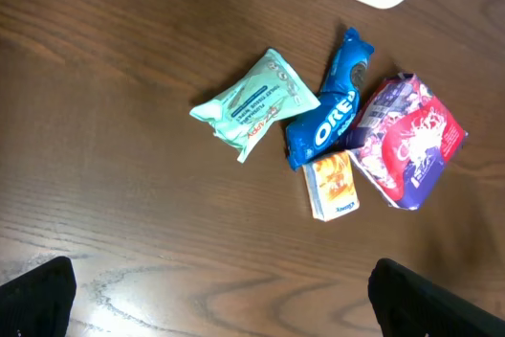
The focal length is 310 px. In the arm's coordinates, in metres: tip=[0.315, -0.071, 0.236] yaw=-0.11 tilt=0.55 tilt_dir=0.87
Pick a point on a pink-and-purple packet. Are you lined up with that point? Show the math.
Pink-and-purple packet: pixel (406, 136)
Going straight down, the gripper lands at: (144, 194)
Offset right in the picture: about 0.285 m
Offset up in the picture: about 0.067 m
Picture right, in the arm's axes = (cos(yaw), sin(yaw)) = (cos(-0.11), sin(-0.11)) = (0.994, -0.110)
Picture up, in the arm's axes = (-sin(yaw), cos(yaw)) = (0.110, 0.994)
Move = offset right * picture right + offset up * picture up = 0.285 * (0.994, -0.110) + 0.067 * (0.110, 0.994) = (0.291, 0.035) m
New position = tip + move = (0.315, -0.071) + (0.291, 0.035) = (0.606, -0.036) m
Distance to move = sqrt(0.291^2 + 0.035^2) = 0.293 m
Lined up (within 0.02 m)? 0.293 >= 0.02, so no
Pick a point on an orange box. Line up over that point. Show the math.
Orange box: pixel (334, 198)
Going straight down, the gripper lands at: (144, 194)
Offset right in the picture: about 0.214 m
Offset up in the picture: about -0.007 m
Picture right, in the arm's axes = (cos(yaw), sin(yaw)) = (cos(-0.11), sin(-0.11)) = (0.994, -0.110)
Picture up, in the arm's axes = (-sin(yaw), cos(yaw)) = (0.110, 0.994)
Move = offset right * picture right + offset up * picture up = 0.214 * (0.994, -0.110) + (-0.007) * (0.110, 0.994) = (0.212, -0.030) m
New position = tip + move = (0.315, -0.071) + (0.212, -0.030) = (0.527, -0.101) m
Distance to move = sqrt(0.212^2 + (-0.030)^2) = 0.214 m
Lined up before moving (within 0.02 m)? 0.214 >= 0.02, so no
